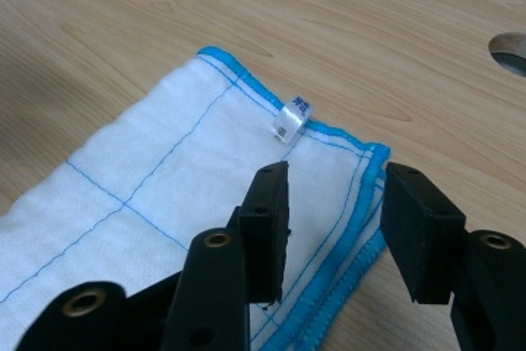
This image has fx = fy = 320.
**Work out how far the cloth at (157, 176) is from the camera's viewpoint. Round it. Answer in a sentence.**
Measured from the camera, the cloth at (157, 176) is 0.15 meters away.

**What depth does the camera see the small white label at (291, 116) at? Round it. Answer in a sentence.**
Looking through the camera, the small white label at (291, 116) is about 0.16 meters away.

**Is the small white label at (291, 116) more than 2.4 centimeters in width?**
no

